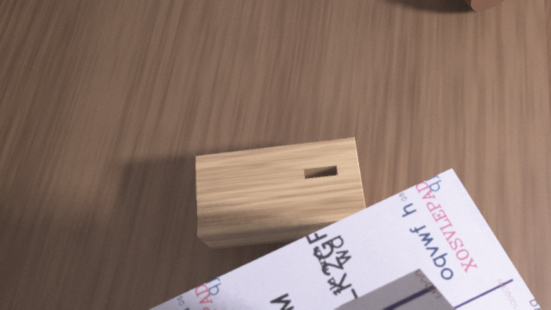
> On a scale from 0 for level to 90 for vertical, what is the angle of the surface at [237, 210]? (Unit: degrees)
0
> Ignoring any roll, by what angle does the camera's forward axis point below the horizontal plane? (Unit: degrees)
68
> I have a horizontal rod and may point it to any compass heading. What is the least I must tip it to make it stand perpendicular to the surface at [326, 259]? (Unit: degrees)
90
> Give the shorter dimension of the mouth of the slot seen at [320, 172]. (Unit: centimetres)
0.5
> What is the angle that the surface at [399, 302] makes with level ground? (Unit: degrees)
44
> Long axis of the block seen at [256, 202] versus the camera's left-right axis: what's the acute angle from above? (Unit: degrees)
5
